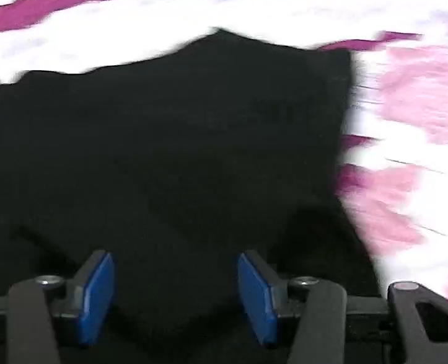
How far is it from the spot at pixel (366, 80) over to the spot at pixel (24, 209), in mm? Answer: 270 mm
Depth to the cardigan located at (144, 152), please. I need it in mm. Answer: 316 mm
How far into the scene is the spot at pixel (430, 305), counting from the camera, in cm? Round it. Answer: 8 cm
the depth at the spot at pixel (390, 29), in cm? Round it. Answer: 38 cm
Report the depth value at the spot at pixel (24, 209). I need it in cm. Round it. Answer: 29 cm
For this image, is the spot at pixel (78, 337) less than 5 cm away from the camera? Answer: no
